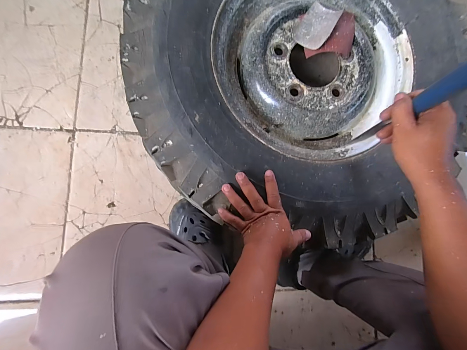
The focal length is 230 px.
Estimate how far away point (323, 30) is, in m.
0.487
